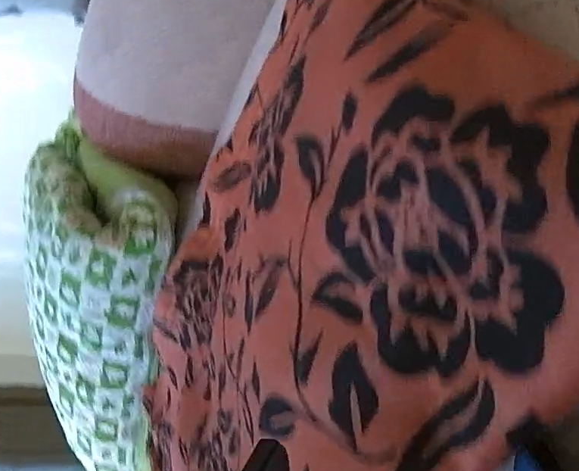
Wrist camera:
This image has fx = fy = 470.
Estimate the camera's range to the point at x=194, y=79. 48.0 centimeters
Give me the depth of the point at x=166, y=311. 36.0 centimeters
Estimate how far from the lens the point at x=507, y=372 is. 8.4 centimeters
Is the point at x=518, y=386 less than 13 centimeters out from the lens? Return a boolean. true
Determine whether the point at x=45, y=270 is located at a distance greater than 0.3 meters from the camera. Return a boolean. true
